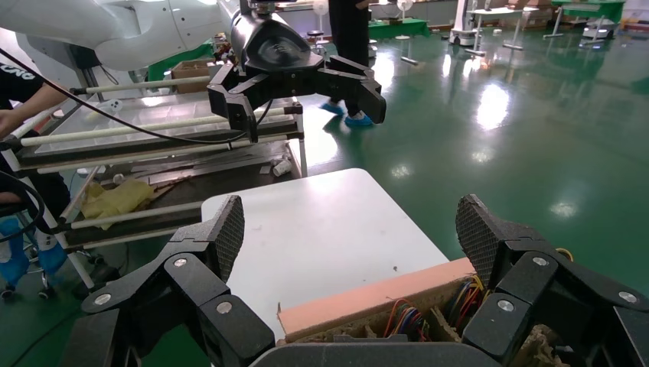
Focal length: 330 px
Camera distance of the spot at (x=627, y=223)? 1.98 m
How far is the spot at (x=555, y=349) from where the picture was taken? 0.36 m
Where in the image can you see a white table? (x=322, y=229)
